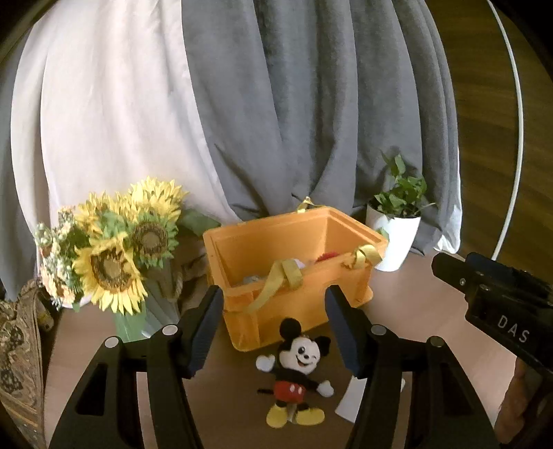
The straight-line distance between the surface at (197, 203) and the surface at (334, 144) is 307 millimeters.
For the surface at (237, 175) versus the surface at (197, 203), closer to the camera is the surface at (197, 203).
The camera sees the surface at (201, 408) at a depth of 216 millimeters.
